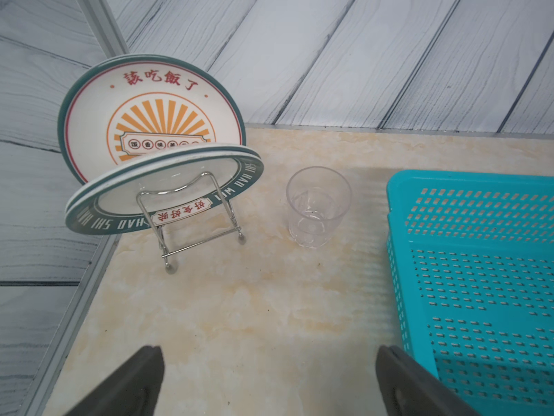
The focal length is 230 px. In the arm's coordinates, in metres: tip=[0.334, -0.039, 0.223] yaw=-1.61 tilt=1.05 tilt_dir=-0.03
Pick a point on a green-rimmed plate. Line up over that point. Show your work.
Green-rimmed plate: pixel (144, 104)
Where the gripper would land: (264, 371)
Error right in the image ≈ -0.126 m
Error up in the image ≈ 0.220 m
Image right, in the arm's axes = (cos(yaw), sin(yaw)) = (cos(-1.61), sin(-1.61)) = (-0.039, -0.999)
Image up, in the arm's axes = (-sin(yaw), cos(yaw)) = (0.999, -0.039)
Move = error right · image right + error up · image up = -0.126 · (-0.039, -0.999) + 0.220 · (0.999, -0.039) = (0.225, 0.117) m
Target = tip + move = (0.334, -0.039) + (0.225, 0.117) = (0.559, 0.078) m
Distance to move = √(0.225² + 0.117²) = 0.254 m
Already lined up (within 0.02 m)? 0.254 ≥ 0.02, so no
